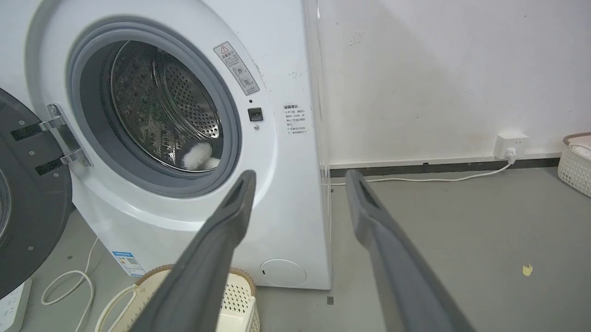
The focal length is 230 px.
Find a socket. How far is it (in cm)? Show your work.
Position in the image: (509, 139)
Endpoints: (494, 146), (527, 145)
Size in pixels = √((527 - 494)² + (146 - 145)²) = 33 px
Physical size ≈ 11.9 cm
Distance = focal length × physical size / size in pixels = 230 × 11.9 / 33 = 82.9 cm
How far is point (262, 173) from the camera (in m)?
0.467
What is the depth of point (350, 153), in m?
0.987
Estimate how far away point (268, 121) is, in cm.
41.7
